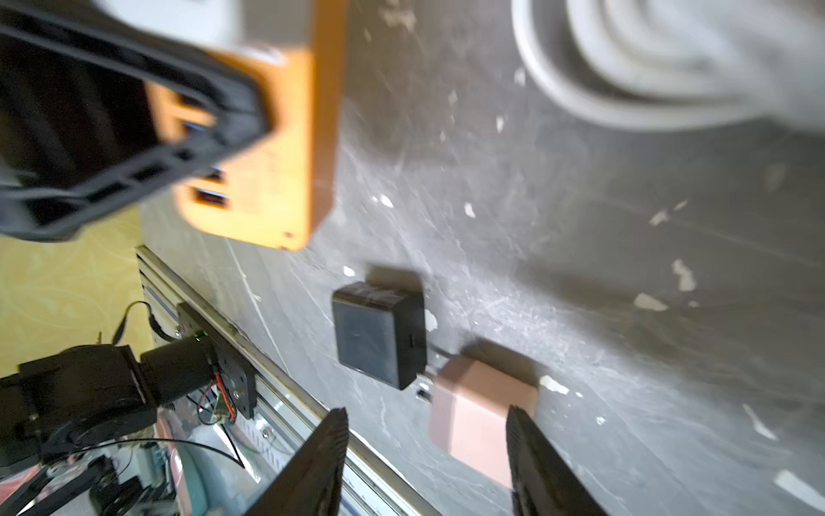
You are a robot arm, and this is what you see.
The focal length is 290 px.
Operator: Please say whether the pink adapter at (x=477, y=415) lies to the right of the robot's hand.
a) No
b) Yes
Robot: b
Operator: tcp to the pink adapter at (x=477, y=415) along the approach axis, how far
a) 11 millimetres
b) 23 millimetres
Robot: b
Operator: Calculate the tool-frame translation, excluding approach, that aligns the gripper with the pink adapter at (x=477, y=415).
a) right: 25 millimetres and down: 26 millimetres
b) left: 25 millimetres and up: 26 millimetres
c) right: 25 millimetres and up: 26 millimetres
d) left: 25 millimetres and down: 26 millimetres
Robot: a
